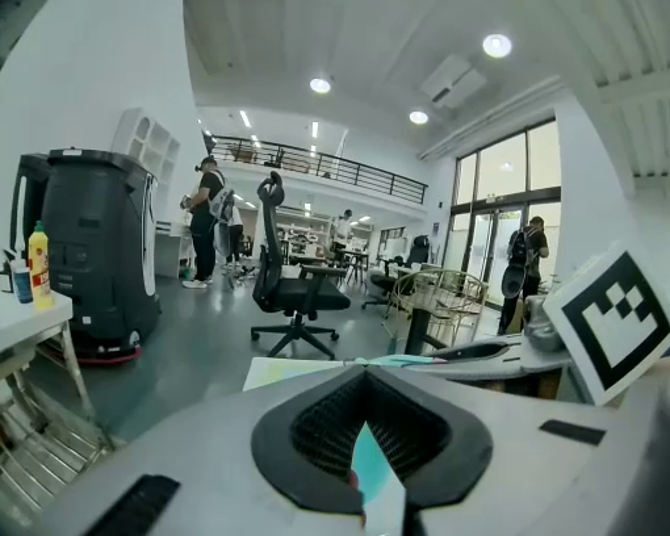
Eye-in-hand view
Which is at less depth: point column 515, row 171 or point column 218, row 216?
Answer: Point column 218, row 216
Tell me whether point column 409, row 121 is closer to the camera than point column 216, row 289.
Answer: No
Compare the depth of point column 360, row 326 and point column 280, row 95; which is closer to the camera?
Answer: Point column 360, row 326
what is distance of point column 209, row 212 to the camera
(in m)
Answer: 2.13m
